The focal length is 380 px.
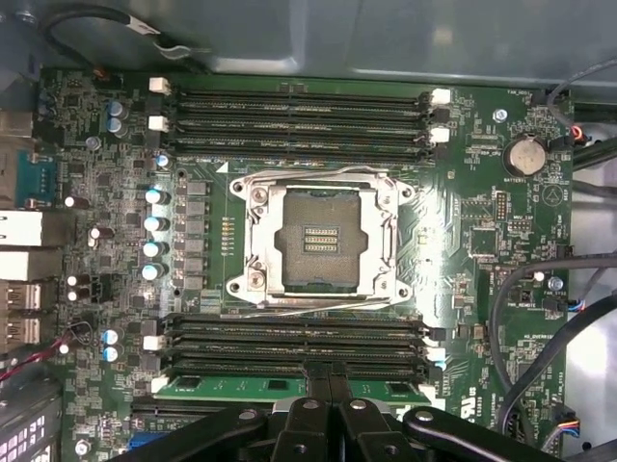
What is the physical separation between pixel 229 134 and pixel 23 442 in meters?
0.188

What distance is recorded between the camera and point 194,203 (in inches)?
8.18

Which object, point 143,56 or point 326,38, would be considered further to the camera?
point 143,56

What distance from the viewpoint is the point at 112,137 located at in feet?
0.702

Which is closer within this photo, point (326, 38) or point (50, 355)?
point (326, 38)

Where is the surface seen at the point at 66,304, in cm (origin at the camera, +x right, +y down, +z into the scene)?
(-13.7, 3.9, 21.3)

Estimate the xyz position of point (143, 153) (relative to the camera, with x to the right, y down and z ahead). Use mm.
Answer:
(-93, -46, 214)

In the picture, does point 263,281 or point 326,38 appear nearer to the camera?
point 326,38

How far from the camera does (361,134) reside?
212 mm

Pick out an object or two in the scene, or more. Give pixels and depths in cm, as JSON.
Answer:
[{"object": "ram", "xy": [241, 389], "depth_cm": 19.4}, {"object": "motherboard", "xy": [464, 222], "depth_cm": 21.6}, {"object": "empty CPU socket", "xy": [323, 237], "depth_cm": 21.2}]

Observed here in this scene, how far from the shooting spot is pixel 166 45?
19.0 centimetres

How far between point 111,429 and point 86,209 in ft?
0.415

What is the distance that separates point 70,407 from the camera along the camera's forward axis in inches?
8.40

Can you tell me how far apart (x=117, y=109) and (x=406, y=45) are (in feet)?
0.509

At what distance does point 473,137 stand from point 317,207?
0.324 ft

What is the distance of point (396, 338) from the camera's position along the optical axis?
21.4cm

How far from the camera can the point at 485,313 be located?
217mm

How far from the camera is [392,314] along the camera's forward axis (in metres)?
0.215
